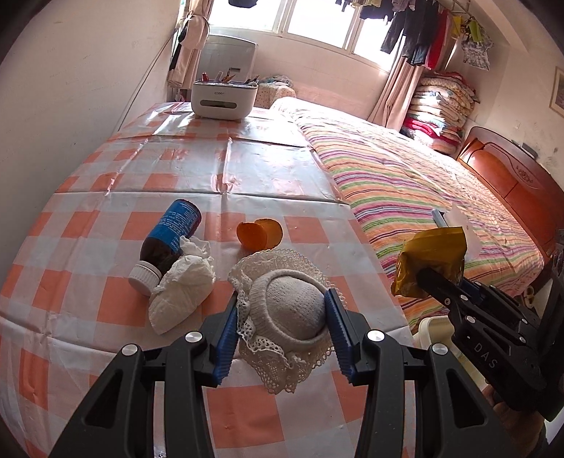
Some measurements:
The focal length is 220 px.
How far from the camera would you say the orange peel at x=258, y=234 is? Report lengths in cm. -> 24.6
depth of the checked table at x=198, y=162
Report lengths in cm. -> 40.0
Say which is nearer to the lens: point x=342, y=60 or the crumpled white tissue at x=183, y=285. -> crumpled white tissue at x=183, y=285
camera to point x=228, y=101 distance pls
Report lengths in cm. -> 57.0
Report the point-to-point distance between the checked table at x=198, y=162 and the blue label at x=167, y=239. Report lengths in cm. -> 25.0
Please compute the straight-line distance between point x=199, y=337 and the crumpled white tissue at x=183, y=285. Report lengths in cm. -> 12.1
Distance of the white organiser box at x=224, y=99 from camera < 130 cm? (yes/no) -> yes
